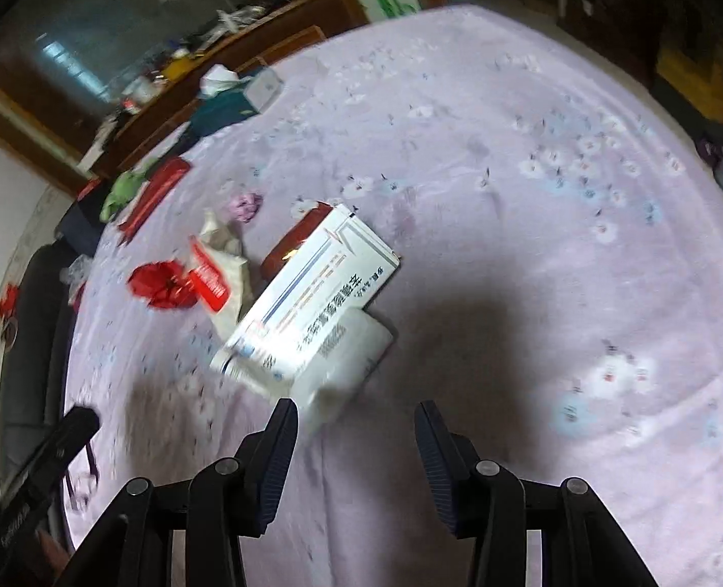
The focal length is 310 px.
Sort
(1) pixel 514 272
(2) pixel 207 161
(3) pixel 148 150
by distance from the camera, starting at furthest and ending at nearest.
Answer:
(3) pixel 148 150 → (2) pixel 207 161 → (1) pixel 514 272

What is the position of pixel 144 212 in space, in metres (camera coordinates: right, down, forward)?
(-0.343, -0.139, 0.399)

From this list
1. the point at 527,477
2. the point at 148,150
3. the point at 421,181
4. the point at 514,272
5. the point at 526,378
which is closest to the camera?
the point at 527,477

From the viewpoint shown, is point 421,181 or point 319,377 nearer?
point 319,377

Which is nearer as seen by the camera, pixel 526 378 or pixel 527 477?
pixel 527 477

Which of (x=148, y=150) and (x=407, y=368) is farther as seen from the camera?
(x=148, y=150)

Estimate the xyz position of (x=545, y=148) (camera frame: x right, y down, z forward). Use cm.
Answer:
(13.8, -11.4, 18.9)

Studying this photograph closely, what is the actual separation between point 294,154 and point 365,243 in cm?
18.2

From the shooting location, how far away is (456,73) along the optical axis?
0.27 m

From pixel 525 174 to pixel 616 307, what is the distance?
0.358ft

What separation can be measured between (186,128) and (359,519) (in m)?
0.65

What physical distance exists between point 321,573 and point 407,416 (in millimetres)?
108

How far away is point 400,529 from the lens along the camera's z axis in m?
0.12

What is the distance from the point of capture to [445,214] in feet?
0.64

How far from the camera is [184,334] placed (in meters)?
0.25

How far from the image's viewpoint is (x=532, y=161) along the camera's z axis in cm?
18.8

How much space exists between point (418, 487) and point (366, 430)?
4.2 centimetres

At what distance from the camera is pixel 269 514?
6.4 cm

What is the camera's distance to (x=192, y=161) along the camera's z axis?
420 millimetres

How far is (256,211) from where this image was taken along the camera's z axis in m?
0.28

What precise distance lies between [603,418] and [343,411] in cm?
14.2

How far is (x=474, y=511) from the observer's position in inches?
2.39

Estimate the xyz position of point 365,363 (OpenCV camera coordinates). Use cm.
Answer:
(0.2, 3.8, 16.7)
